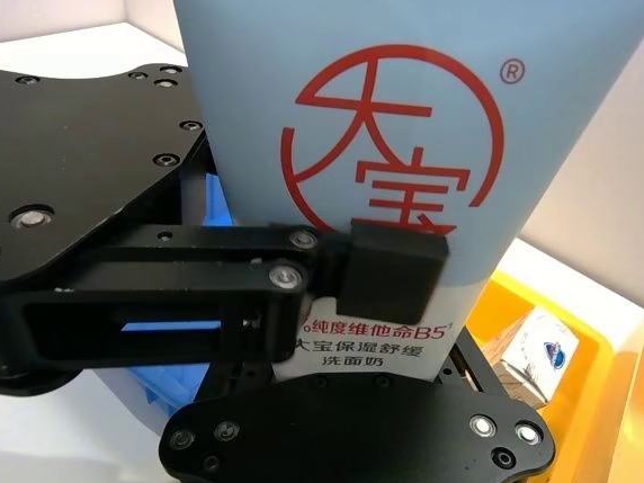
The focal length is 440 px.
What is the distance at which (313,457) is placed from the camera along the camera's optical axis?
0.333 ft

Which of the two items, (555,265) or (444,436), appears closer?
(444,436)

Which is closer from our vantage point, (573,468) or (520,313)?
(573,468)

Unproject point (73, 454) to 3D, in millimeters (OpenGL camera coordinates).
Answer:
(-158, -135, -280)

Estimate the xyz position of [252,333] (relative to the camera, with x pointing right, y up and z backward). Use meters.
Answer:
(-0.012, -0.016, -0.078)

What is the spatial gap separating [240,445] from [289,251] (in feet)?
0.165

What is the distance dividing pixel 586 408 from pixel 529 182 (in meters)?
0.277

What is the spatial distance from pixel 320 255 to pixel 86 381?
29.5 centimetres

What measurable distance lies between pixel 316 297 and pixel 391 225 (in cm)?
2.4

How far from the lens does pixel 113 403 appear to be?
30.6 centimetres

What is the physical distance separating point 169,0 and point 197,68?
2.349 feet

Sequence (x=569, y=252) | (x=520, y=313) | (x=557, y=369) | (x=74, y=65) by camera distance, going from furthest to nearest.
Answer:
(x=74, y=65) > (x=569, y=252) > (x=520, y=313) > (x=557, y=369)

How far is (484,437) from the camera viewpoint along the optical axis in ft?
0.343

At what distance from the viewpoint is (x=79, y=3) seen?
0.713m

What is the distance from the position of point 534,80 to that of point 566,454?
27.8 cm

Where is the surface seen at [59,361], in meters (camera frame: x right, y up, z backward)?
(-0.044, -0.020, -0.073)

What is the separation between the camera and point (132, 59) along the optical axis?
68.5 centimetres

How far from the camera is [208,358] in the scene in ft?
0.261

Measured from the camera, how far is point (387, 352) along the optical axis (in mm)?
117

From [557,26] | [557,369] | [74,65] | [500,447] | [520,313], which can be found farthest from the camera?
[74,65]

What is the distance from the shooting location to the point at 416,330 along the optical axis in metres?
0.112

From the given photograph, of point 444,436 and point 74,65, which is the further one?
point 74,65

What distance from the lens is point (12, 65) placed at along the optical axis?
62.9 cm
